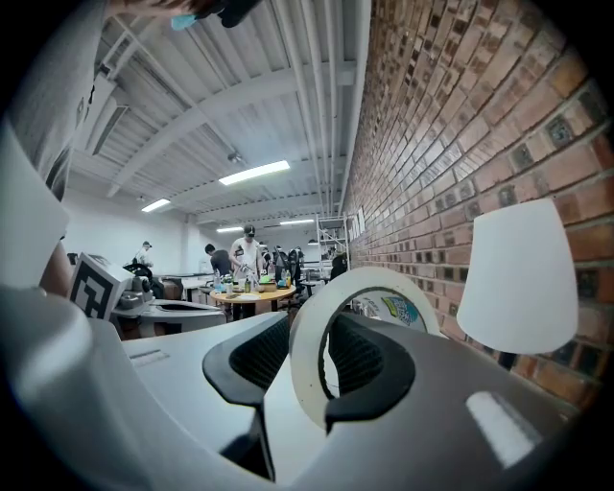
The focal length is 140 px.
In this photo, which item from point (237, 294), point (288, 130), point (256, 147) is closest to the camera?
point (237, 294)

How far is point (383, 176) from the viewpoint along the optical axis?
0.87 meters

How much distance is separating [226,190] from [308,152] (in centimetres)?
213.3

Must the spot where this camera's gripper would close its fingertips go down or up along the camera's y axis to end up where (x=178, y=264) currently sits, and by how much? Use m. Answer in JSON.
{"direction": "down", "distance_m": 0.664}

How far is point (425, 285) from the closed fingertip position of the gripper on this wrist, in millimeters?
656

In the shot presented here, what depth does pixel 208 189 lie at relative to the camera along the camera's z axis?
306.0cm

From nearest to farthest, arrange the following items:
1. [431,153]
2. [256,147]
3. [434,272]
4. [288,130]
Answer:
1. [431,153]
2. [434,272]
3. [288,130]
4. [256,147]

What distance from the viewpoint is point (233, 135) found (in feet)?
5.95

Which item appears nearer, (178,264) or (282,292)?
(282,292)

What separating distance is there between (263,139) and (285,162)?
766 millimetres

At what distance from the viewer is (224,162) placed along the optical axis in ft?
7.83

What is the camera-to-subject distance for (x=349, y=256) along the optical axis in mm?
2884

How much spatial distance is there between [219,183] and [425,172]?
3.86 meters

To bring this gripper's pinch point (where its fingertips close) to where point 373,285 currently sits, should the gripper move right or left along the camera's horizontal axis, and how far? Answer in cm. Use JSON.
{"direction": "right", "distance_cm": 5.0}

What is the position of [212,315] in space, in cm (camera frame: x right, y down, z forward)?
(-11.5, 8.5, 14.0)

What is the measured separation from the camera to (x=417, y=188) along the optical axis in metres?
0.52

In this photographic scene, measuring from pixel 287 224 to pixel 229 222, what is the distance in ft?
6.88

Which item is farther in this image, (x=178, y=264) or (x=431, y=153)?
(x=178, y=264)

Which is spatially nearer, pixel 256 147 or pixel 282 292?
pixel 282 292

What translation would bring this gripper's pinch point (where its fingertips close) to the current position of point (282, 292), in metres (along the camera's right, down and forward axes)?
(-0.285, 0.471, 1.335)

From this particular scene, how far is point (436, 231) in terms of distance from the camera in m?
0.43

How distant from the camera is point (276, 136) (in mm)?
1977

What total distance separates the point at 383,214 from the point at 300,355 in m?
1.08

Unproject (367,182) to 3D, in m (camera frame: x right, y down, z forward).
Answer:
(0.540, -0.566, 1.248)

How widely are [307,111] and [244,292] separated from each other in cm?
203.0

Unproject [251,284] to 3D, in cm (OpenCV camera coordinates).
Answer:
(-64.8, 46.0, 149.6)

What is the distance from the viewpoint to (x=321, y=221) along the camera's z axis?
300.2cm
